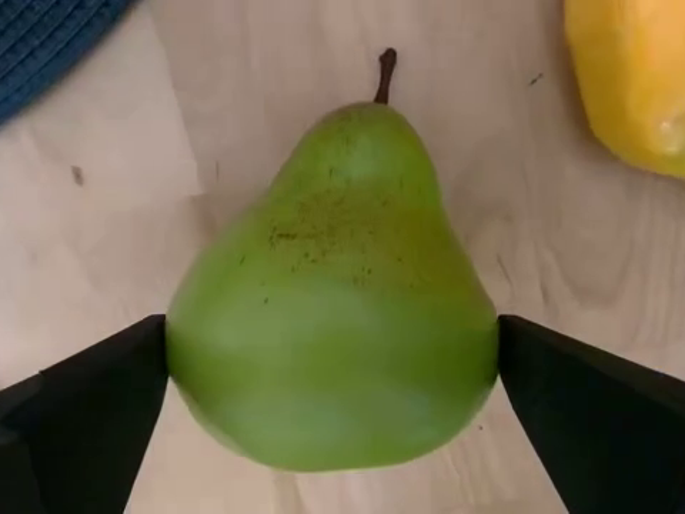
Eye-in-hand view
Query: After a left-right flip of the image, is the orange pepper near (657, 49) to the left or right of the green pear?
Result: left
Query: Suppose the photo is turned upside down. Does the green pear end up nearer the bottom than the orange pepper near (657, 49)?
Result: no
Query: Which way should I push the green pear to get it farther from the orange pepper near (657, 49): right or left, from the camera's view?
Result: left
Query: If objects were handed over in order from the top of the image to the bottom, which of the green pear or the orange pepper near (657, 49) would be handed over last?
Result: the green pear
